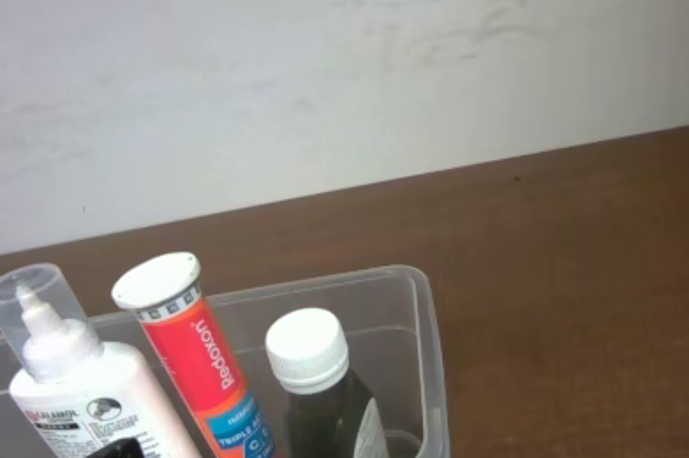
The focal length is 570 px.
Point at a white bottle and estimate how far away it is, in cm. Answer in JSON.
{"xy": [85, 391], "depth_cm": 24.7}
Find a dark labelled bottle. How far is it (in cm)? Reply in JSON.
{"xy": [335, 432], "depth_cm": 22.9}
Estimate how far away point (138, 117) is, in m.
0.57
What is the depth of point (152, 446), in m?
0.27
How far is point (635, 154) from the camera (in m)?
0.58
